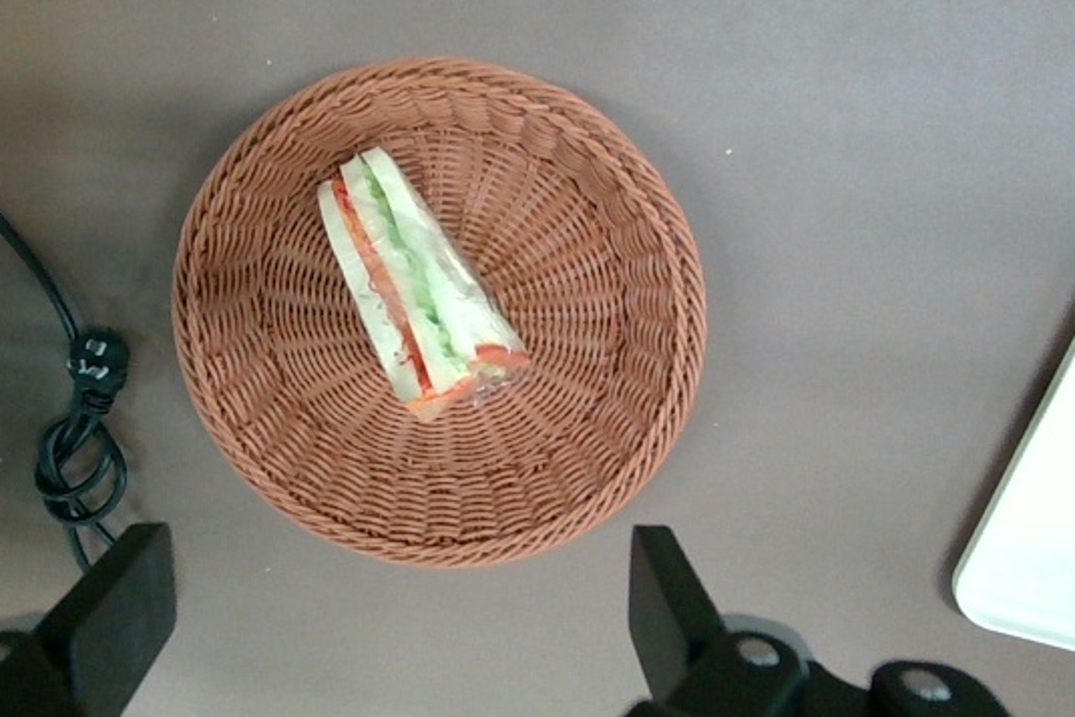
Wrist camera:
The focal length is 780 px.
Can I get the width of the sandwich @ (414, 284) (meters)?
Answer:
0.060 m wide.
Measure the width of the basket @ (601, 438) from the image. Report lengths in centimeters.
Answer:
Approximately 29.2 cm.
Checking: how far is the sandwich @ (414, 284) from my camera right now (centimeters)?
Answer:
I'd say 37.5 cm.
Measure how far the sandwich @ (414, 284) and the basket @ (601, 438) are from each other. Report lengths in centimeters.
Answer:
approx 16.5 cm
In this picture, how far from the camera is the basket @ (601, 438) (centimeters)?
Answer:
Around 46.3 cm.
